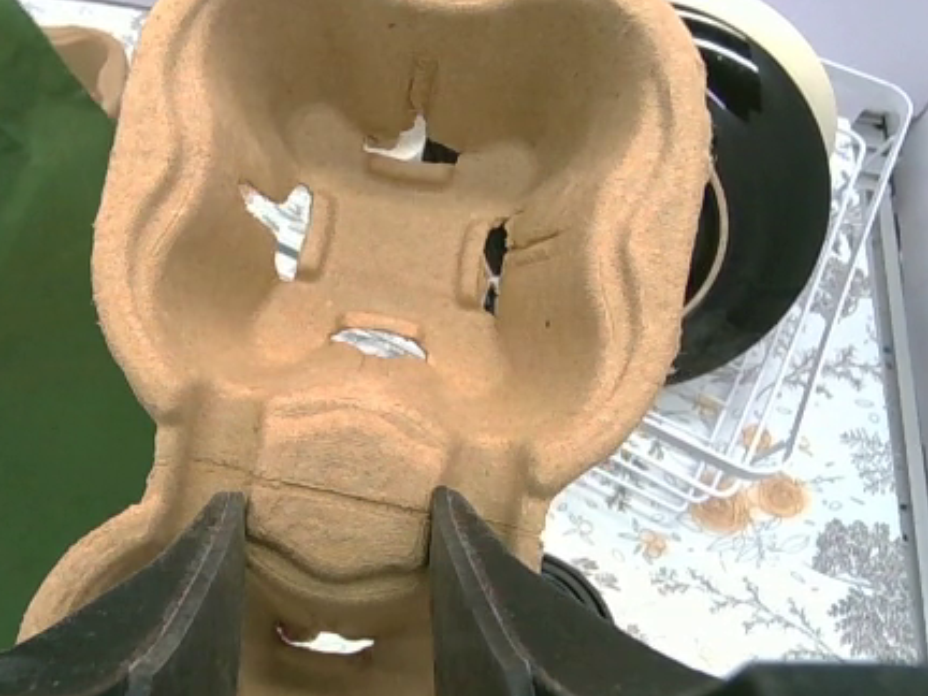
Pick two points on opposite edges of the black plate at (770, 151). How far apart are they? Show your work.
True size ~ 15.8 cm
Edges: (748, 348), (755, 41)
Size in the image = sqrt((755 - 748)**2 + (348 - 41)**2) = 307 px
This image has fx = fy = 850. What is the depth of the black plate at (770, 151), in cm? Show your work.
Distance = focal length * true size / size in the image = 850 * 15.8 / 307 = 43.7 cm
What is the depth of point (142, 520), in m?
0.145
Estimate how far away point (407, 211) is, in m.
0.187
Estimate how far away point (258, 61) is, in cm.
16.3
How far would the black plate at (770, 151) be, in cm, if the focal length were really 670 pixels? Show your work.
Distance = focal length * true size / size in the image = 670 * 15.8 / 307 = 34.5 cm
